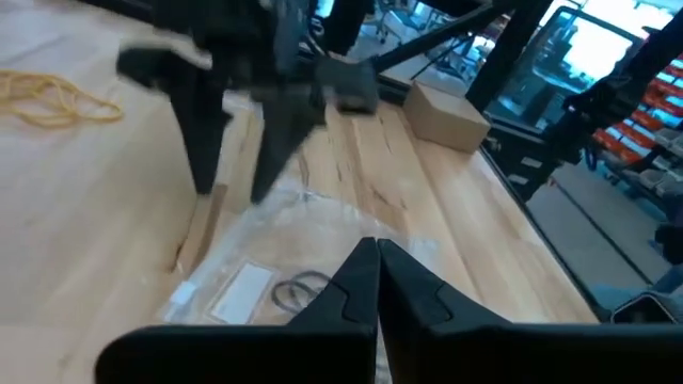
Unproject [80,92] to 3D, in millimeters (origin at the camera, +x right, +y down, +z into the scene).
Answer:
(-243, -96, 315)

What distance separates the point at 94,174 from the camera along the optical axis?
24.9 centimetres

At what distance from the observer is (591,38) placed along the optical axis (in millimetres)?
2164

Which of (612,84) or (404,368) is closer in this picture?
(404,368)

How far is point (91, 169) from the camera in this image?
253 millimetres

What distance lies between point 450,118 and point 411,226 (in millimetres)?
235

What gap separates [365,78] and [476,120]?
35.1 centimetres

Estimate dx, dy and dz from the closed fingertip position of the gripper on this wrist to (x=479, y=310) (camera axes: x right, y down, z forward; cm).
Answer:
(1.4, 0.1, -4.8)

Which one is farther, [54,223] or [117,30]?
[117,30]

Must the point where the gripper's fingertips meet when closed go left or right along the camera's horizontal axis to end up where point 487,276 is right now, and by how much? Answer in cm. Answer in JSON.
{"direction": "right", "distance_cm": 12.3}

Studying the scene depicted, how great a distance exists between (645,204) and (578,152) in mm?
2303

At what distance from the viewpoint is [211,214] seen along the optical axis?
0.854 ft

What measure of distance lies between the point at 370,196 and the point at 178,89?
7.88 inches

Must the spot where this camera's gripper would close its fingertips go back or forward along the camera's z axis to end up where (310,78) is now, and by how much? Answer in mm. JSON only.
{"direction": "forward", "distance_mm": 112}

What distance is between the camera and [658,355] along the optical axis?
0.117ft

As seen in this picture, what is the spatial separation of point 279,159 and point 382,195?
0.149m

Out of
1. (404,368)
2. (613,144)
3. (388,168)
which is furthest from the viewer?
(613,144)

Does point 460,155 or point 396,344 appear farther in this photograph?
point 460,155

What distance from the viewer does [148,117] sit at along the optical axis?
1.064 ft

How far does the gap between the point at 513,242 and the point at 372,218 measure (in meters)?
0.176

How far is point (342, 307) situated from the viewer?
0.203 ft

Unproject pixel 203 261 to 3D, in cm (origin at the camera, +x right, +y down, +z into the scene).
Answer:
(-9.3, 4.3, 22.7)

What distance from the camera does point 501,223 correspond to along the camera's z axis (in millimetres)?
408

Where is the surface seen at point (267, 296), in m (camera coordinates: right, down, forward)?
(-0.050, 0.065, 0.224)

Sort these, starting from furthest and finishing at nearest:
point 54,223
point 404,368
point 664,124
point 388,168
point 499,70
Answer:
point 664,124 → point 499,70 → point 388,168 → point 54,223 → point 404,368

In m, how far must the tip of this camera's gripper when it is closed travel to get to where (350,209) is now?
0.218

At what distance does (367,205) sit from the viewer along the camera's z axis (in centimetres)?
34.2
